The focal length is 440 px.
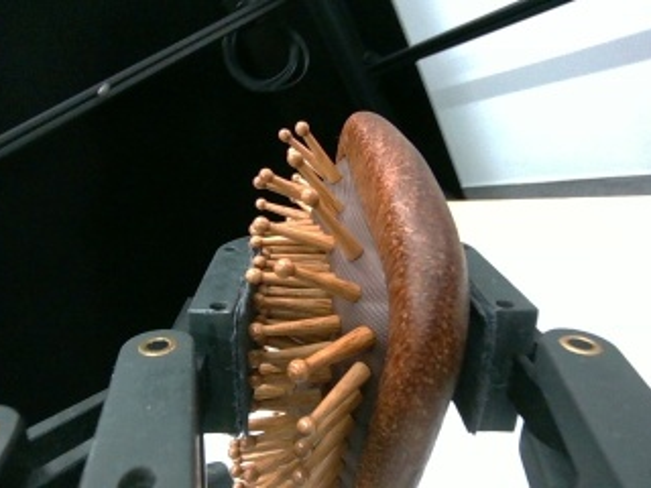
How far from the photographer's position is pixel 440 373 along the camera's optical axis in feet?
0.24

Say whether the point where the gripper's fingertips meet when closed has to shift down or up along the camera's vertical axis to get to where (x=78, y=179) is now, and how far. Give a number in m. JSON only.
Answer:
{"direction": "up", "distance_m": 0.166}

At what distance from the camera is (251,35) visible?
52.81 inches

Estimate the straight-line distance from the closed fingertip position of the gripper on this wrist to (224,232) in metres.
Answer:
1.26

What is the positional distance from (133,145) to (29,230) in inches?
13.03

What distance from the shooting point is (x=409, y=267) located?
77mm

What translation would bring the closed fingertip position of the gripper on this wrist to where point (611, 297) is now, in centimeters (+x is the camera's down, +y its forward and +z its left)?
(3.2, 21.0, -20.0)

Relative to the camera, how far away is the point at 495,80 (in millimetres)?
1417

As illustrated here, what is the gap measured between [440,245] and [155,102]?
1263 mm

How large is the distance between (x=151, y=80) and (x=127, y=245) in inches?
17.69

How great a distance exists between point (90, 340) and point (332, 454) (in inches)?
47.56

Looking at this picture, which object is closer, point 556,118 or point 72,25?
point 72,25

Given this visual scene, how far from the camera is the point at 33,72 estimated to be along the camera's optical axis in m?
0.99

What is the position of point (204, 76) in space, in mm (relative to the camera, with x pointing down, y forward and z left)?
(-487, 1265, 352)

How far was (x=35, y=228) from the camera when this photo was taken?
3.336 feet

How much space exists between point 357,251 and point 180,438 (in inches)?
2.04

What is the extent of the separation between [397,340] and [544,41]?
57.32 inches

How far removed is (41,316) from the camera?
1.04 m

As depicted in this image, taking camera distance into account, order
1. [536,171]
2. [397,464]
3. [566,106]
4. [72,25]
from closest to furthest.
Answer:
[397,464] → [72,25] → [566,106] → [536,171]

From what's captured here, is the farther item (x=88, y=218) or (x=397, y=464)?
(x=88, y=218)

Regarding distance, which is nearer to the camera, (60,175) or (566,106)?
(60,175)

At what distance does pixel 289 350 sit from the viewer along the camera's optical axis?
0.289 feet

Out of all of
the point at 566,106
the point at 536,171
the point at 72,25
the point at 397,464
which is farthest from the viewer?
the point at 536,171

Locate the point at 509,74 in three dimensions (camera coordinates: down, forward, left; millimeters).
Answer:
(-521, 1378, -563)

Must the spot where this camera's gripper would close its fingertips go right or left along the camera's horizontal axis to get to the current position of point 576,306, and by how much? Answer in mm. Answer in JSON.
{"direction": "right", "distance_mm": 181}

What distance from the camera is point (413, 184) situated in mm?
87

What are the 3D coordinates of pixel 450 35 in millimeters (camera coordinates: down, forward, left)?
(-521, 1116, -311)
